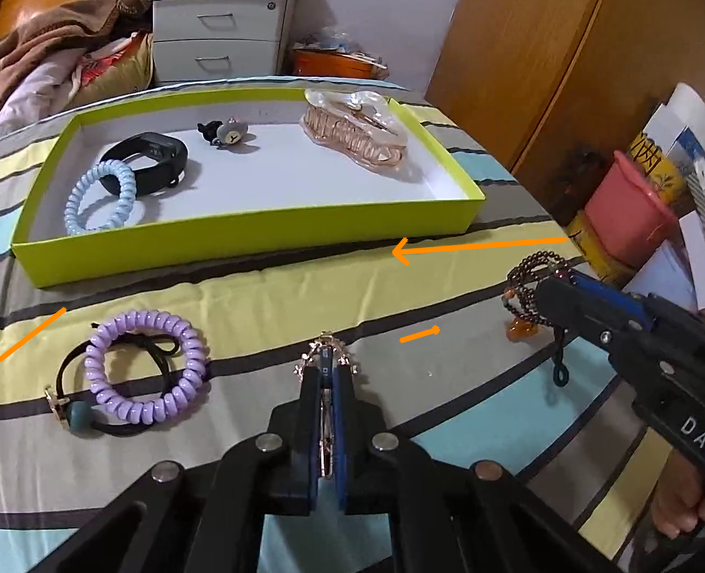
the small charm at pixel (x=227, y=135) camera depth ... 205 mm
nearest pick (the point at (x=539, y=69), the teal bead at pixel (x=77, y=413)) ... the teal bead at pixel (x=77, y=413)
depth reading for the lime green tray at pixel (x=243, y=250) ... 162 mm
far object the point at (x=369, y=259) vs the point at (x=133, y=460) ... the point at (x=369, y=259)
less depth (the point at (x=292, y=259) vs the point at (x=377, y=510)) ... the point at (x=377, y=510)
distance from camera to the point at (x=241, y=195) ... 193 mm
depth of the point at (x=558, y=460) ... 143 mm
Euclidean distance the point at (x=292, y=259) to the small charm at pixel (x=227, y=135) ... 110 mm
